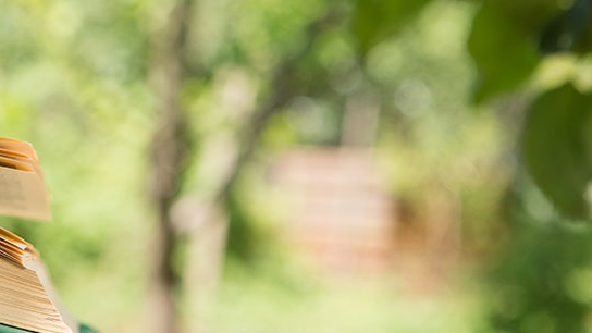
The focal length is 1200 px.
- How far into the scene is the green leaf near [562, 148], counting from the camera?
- 61.2cm
